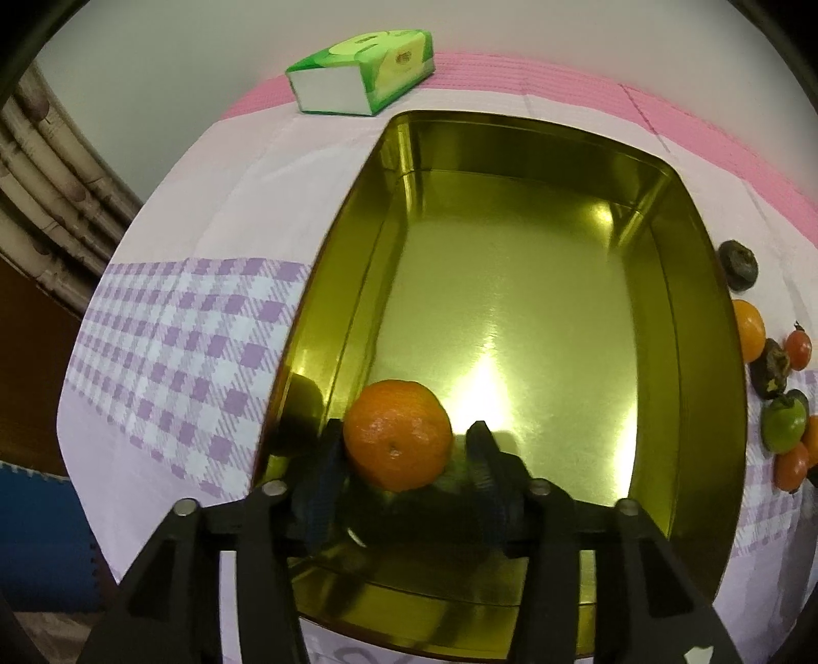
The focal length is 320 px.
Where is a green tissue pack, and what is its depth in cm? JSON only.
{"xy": [362, 81], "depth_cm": 19.7}
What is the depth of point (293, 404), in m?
0.104
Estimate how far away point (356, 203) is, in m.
0.125
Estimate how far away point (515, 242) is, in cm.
16.0
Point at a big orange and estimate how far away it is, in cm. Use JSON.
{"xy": [396, 427], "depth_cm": 10.0}
